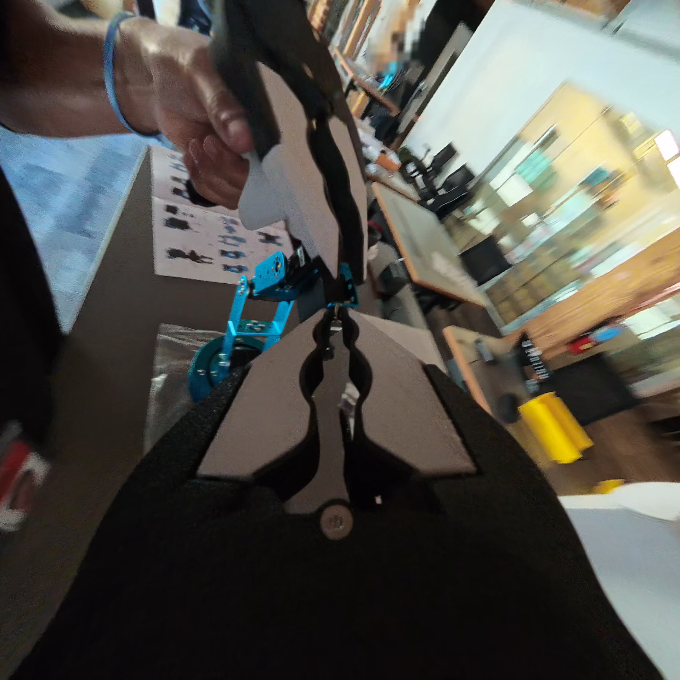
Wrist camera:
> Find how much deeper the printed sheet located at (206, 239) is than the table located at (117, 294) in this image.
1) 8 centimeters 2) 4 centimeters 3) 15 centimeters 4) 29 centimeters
3
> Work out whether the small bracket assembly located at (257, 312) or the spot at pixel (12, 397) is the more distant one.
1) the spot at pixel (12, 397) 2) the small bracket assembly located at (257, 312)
2
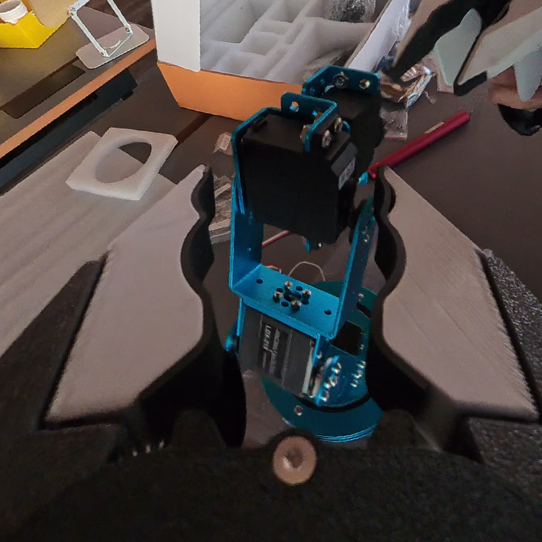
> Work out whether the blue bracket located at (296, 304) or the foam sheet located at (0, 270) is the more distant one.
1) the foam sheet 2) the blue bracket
1
